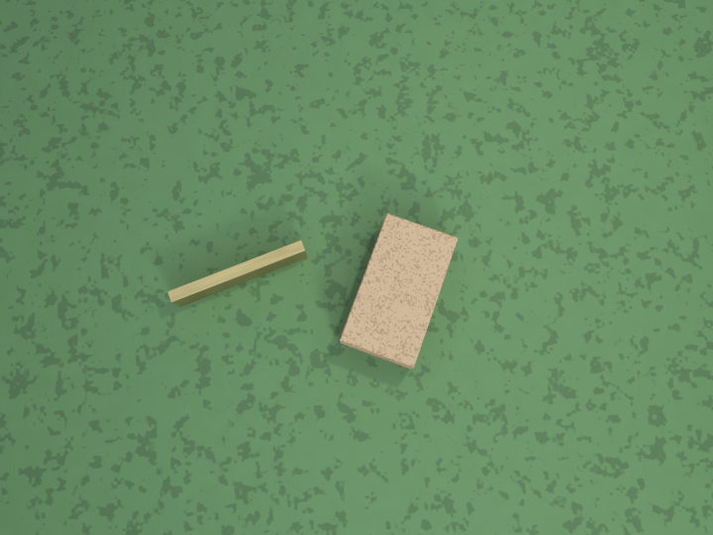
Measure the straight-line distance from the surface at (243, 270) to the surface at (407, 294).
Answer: Approx. 0.127 m.
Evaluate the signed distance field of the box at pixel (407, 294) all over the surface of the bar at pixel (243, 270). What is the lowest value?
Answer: Approx. 0.050 m.
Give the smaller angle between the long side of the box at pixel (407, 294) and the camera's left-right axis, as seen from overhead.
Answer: Approx. 70 degrees.
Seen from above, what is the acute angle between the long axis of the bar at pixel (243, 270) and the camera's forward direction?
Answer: Approx. 69 degrees.
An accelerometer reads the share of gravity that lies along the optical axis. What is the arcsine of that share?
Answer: Approx. 77 degrees.
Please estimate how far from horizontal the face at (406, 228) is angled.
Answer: Approx. 0 degrees.
